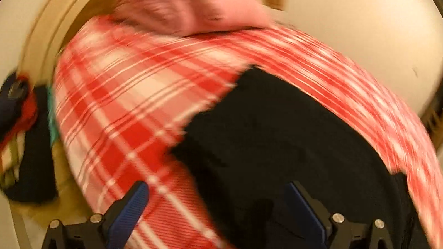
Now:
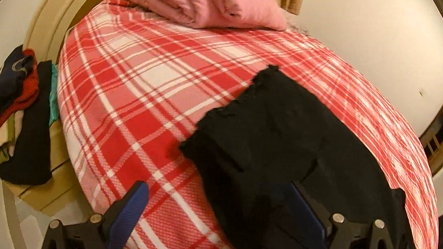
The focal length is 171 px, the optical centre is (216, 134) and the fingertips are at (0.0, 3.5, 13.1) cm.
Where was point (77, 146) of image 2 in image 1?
[78, 162]
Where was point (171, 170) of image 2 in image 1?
[166, 174]
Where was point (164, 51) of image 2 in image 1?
[152, 62]
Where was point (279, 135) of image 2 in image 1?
[266, 132]
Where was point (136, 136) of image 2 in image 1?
[131, 145]
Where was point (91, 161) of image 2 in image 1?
[93, 173]
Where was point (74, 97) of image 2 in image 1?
[73, 114]
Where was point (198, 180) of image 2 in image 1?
[191, 181]
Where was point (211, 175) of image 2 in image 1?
[203, 176]
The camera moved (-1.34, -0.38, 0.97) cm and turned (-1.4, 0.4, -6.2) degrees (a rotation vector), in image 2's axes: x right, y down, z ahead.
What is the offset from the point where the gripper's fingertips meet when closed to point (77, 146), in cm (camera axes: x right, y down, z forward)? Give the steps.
Match in image 1: (78, 162)
Lens distortion: too large to triangulate
Estimated depth ≈ 16.3 cm
Right of the camera ≈ -17.6 cm
Down from the camera ≈ 1.5 cm
Offset = (right, down, depth) − fingertips = (-17.6, 1.5, 16.3) − (0.0, 3.5, 13.1) = (-17.6, -2.0, 3.2) cm
Between the fingers? no
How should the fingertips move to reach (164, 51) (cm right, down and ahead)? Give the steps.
Match in image 1: (152, 62)
Lens distortion: too large to triangulate
Estimated depth ≈ 26.1 cm
Right of the camera ≈ -9.0 cm
Down from the camera ≈ -14.5 cm
Offset = (right, down, depth) − fingertips = (-9.0, -14.5, 26.1) − (0.0, 3.5, 13.1) = (-9.0, -18.0, 13.0) cm
Between the fingers? no
